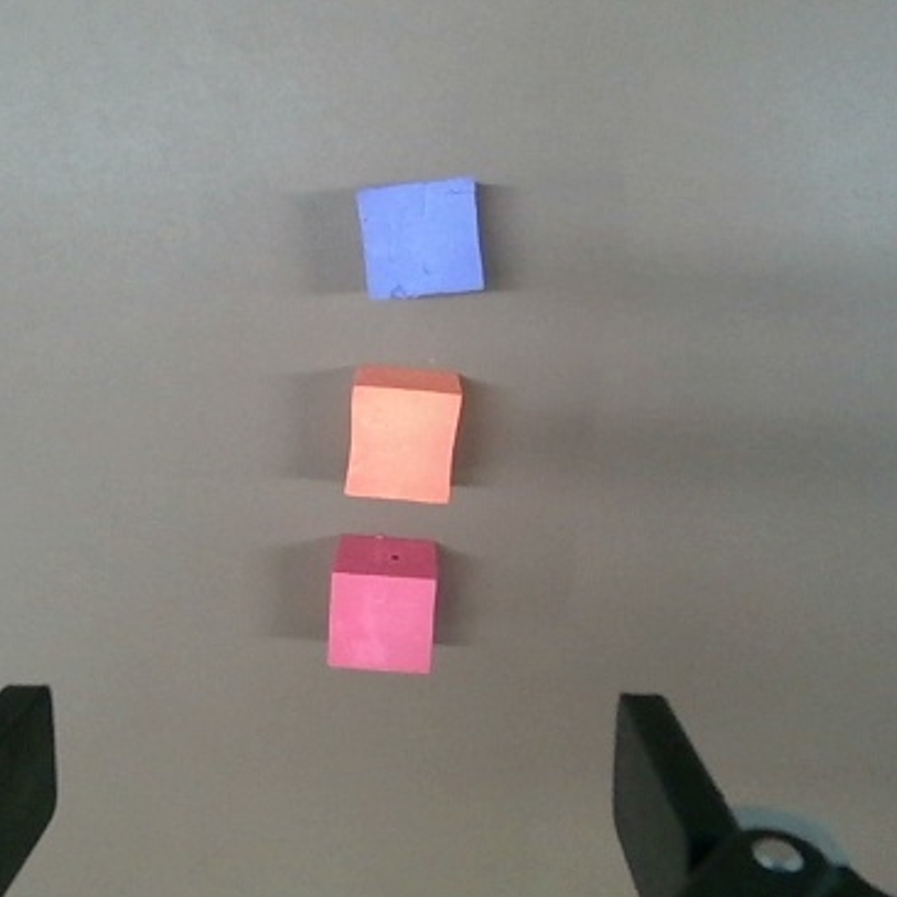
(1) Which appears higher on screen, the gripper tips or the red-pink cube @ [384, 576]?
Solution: The red-pink cube @ [384, 576].
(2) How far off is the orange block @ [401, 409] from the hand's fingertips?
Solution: Approx. 36 cm.
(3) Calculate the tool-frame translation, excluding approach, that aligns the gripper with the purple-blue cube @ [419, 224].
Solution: 2 cm to the right, then 12 cm up.
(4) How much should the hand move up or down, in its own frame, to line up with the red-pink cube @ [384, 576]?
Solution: 8 cm down.
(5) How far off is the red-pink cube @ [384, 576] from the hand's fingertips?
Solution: Approx. 38 cm.
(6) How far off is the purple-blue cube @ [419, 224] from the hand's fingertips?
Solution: Approx. 37 cm.
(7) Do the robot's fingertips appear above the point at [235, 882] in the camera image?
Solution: Yes.
